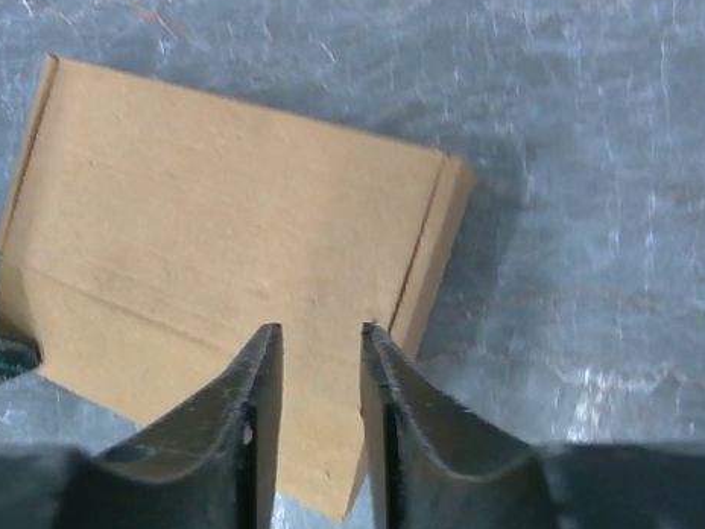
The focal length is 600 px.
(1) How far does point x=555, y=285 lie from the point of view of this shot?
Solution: 23.5 cm
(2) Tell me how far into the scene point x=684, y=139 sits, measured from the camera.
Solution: 22.7 cm
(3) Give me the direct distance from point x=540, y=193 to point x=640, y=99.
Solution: 5.1 cm
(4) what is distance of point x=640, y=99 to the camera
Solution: 23.2 cm
